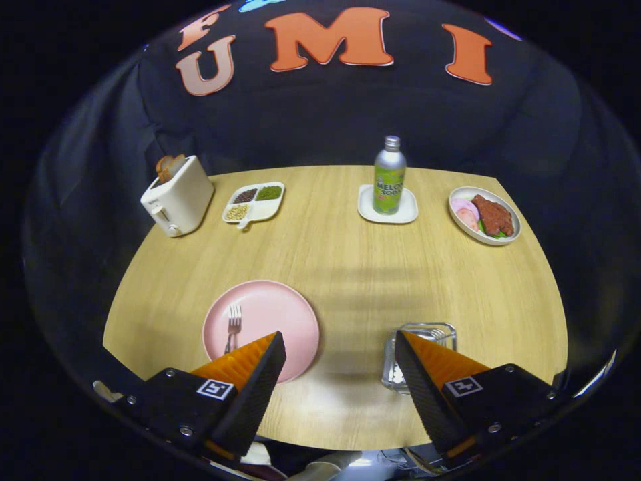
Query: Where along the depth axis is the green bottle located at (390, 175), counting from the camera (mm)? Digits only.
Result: 373
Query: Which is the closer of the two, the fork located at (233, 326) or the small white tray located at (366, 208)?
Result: fork
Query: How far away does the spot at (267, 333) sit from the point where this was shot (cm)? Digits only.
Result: 31.5
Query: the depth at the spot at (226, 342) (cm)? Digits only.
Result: 30.4
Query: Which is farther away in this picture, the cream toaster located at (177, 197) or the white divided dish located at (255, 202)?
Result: white divided dish
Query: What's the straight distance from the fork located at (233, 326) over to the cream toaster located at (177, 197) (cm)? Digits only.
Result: 35.7
